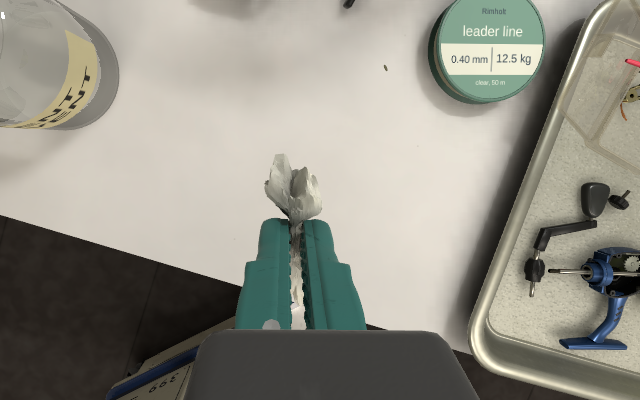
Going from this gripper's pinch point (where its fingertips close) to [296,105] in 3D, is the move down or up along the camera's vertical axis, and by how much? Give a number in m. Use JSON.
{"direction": "up", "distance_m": 0.092}

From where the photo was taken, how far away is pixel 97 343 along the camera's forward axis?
109.0 cm

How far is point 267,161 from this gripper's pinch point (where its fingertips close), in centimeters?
16.2

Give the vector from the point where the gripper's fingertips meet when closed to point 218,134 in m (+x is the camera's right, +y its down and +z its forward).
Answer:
(-0.071, -0.068, 0.146)

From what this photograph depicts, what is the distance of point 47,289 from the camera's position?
1057 millimetres

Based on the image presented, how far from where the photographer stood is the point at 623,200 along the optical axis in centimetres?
33.4

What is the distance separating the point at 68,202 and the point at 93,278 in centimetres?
88.7

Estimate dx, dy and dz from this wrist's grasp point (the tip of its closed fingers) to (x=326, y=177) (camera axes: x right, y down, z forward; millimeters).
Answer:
(16, -34, 158)

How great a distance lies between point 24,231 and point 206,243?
0.984m

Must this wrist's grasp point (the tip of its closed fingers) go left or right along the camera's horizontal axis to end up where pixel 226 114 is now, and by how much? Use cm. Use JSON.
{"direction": "left", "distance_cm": 6.4}

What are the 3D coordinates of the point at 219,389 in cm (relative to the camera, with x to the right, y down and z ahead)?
(-1.0, 1.9, 3.9)

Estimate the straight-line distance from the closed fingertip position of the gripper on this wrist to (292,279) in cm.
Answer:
2.3

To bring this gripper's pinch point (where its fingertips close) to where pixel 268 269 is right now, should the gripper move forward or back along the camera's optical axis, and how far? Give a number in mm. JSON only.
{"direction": "back", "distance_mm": 45}

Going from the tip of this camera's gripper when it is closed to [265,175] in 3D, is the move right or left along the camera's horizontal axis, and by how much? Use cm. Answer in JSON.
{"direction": "left", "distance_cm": 3.4}

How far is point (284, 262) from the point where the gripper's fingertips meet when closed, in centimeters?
3.9

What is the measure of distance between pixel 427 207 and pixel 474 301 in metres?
0.099

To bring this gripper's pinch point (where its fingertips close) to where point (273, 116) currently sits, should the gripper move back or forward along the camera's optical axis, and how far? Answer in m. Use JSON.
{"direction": "forward", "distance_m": 0.147}

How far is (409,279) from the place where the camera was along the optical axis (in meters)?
0.345

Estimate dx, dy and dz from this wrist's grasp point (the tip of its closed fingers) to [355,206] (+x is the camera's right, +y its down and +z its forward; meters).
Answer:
(0.041, -0.010, 0.164)

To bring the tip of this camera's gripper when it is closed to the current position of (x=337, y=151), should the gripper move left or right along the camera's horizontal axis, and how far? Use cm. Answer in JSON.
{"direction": "right", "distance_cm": 2.5}
